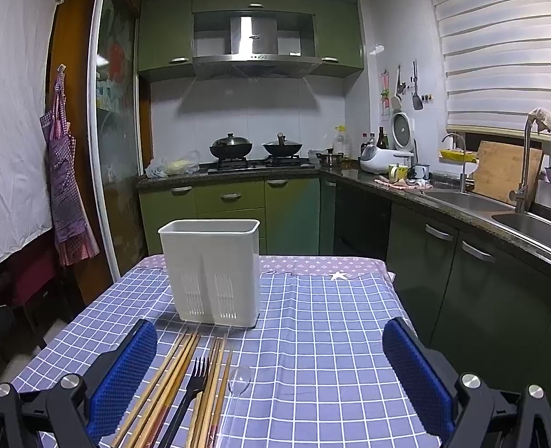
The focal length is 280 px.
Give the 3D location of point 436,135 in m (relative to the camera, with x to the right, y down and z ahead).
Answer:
(0.981, -0.560, 1.427)

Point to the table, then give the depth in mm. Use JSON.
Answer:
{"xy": [336, 354], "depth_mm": 343}

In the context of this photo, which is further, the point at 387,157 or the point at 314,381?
the point at 387,157

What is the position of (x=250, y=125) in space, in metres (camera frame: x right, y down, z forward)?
(-0.211, -0.849, 2.278)

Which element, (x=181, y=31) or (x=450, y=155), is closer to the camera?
(x=450, y=155)

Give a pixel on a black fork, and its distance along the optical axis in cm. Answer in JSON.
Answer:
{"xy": [181, 408], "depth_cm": 25.1}

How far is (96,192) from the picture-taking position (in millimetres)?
1143

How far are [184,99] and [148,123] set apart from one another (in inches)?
14.16

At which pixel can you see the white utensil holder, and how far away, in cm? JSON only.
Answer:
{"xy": [212, 271], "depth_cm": 38.1}

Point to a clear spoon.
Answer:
(230, 408)

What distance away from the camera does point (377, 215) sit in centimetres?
122.5

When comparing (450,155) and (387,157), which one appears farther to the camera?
(387,157)

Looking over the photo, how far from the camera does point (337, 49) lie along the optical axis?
185.8cm

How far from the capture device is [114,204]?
1360mm

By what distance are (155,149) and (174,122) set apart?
0.284m

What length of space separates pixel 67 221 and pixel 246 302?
123.2 cm

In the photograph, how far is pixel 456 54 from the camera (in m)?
1.144

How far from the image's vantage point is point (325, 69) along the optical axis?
207.2cm

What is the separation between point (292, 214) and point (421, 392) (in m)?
1.932

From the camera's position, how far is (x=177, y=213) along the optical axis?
1.830m

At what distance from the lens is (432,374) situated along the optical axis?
0.218 feet
